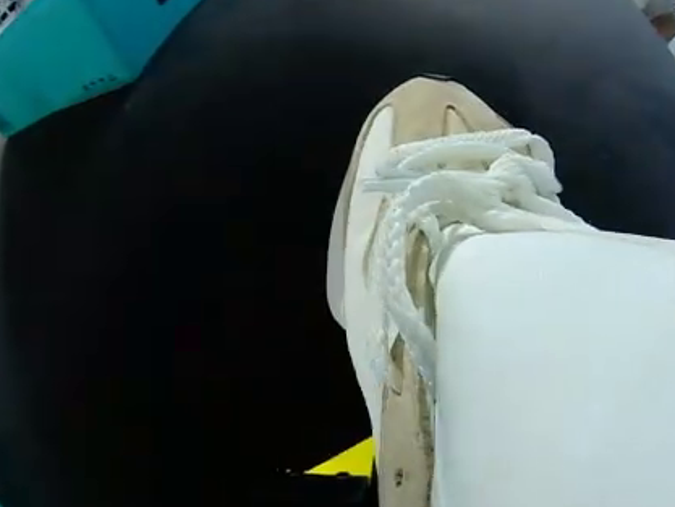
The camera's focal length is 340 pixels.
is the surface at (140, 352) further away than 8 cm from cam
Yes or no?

Yes.

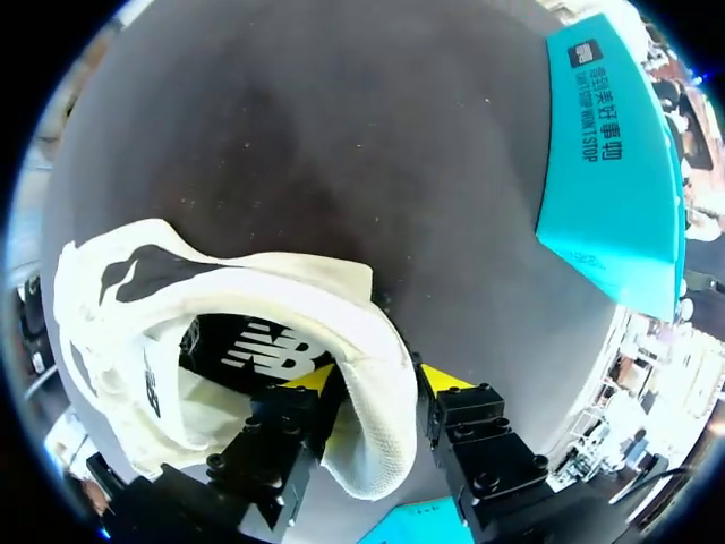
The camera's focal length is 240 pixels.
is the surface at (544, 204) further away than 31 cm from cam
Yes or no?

No.

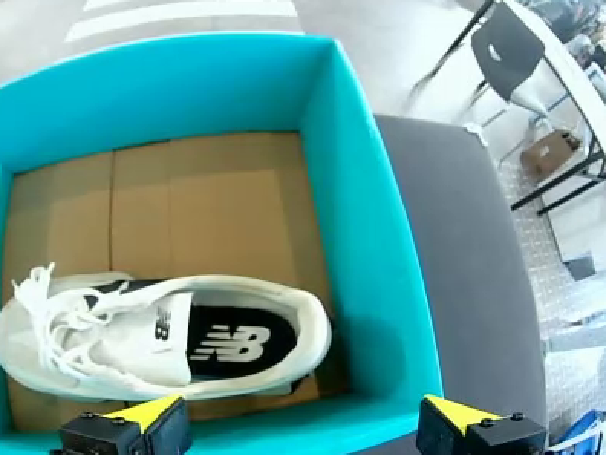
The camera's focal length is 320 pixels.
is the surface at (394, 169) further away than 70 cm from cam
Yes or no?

No.

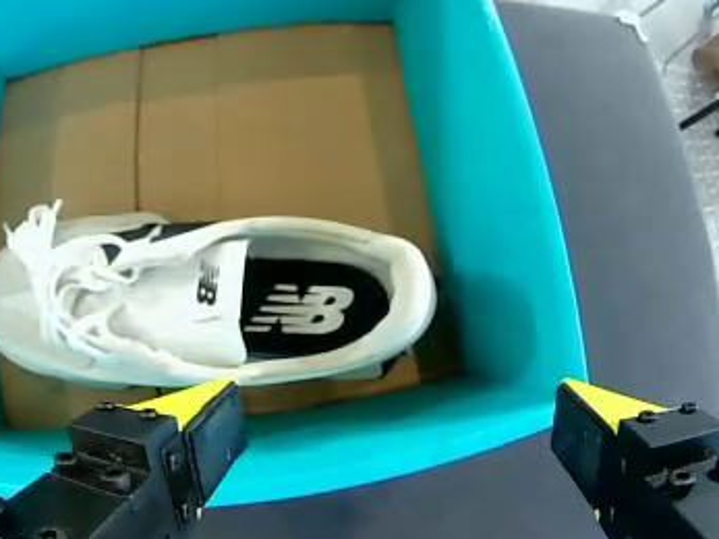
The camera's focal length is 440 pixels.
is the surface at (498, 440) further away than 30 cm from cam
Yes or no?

No.

